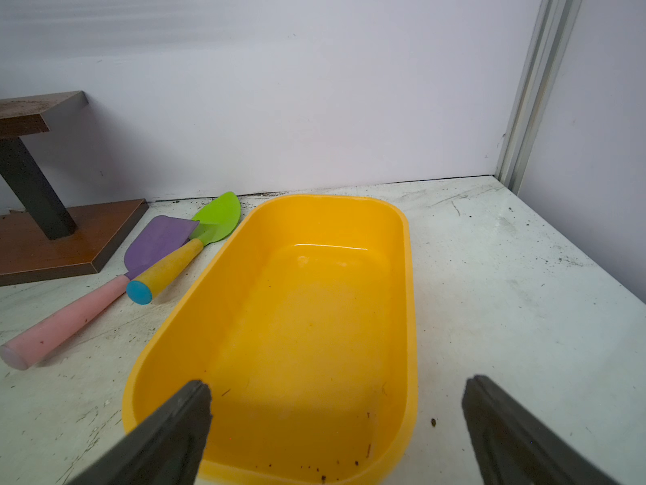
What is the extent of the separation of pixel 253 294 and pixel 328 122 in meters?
0.27

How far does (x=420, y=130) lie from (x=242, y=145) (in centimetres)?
28.4

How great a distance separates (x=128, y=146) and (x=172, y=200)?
9.8cm

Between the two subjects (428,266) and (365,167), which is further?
(365,167)

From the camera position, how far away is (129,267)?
0.34 metres

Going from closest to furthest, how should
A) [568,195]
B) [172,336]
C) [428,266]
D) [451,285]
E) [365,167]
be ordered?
[172,336]
[451,285]
[428,266]
[568,195]
[365,167]

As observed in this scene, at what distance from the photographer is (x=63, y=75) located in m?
0.38

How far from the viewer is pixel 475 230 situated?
35.5cm

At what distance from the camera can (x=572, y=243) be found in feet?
1.03

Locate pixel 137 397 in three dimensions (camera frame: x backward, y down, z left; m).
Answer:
(-0.166, 0.085, 0.109)

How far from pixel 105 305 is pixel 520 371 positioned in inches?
15.43

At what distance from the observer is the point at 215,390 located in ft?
0.72

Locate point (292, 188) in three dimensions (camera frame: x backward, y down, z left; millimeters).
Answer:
(-473, -88, 53)

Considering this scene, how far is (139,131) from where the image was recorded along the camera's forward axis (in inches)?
16.49

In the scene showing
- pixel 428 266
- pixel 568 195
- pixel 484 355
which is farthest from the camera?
pixel 568 195

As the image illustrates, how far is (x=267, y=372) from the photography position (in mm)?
228

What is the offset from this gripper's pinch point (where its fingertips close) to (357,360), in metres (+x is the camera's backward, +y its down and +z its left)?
(-0.132, 0.043, -0.025)

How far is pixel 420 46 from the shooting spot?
0.36 metres

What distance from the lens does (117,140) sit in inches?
16.70

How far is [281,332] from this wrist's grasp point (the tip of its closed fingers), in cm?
16.8

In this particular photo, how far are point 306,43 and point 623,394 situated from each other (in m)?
0.46

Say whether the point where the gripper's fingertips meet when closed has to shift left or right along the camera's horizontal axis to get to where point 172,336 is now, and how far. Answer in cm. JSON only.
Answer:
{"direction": "left", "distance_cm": 11.1}

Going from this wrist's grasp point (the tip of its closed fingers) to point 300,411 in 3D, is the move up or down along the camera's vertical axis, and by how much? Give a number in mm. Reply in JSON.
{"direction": "down", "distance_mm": 66}

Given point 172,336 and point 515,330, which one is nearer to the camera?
point 172,336

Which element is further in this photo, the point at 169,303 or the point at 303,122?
the point at 303,122

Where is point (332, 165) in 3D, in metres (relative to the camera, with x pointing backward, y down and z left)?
(-0.453, -0.120, -0.017)

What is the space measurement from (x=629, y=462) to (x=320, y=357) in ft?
0.68
